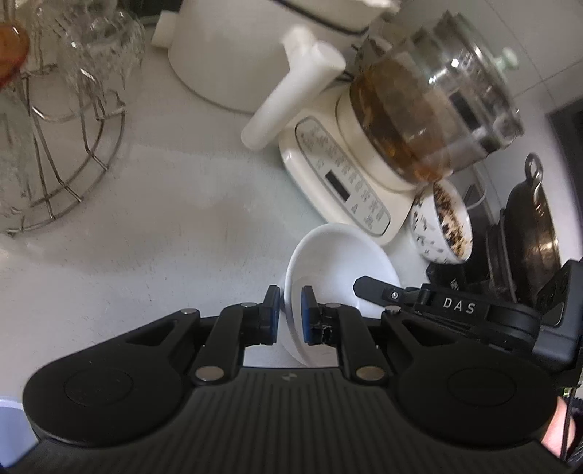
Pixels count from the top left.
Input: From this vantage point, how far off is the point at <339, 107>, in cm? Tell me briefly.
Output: The point at <339, 107> is at a depth of 27.6 centimetres.
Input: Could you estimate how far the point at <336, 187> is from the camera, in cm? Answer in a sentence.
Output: Measured from the camera, the point at <336, 187> is 24.6 centimetres away.
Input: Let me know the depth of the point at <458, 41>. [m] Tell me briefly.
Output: The point at <458, 41> sits 0.156 metres from the camera.
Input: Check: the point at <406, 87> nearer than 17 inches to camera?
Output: Yes.
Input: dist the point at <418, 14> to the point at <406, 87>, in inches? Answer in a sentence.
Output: The direct distance between the point at <418, 14> and the point at <406, 87> works out to 25.9 inches.
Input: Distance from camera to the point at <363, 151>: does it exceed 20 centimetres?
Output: Yes.
